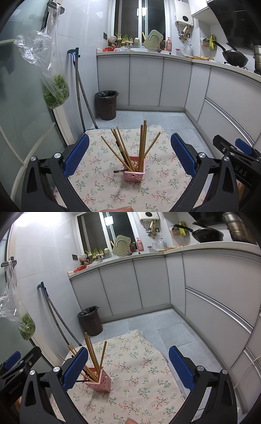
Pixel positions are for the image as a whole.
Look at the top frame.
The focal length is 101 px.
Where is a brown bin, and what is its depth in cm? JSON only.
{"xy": [106, 104], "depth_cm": 108.5}
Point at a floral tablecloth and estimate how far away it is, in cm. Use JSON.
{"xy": [101, 184], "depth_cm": 30.1}
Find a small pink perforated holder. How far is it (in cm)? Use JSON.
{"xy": [133, 173], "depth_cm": 27.5}
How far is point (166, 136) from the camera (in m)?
0.568
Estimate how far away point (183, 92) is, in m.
1.231
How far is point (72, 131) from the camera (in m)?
0.690
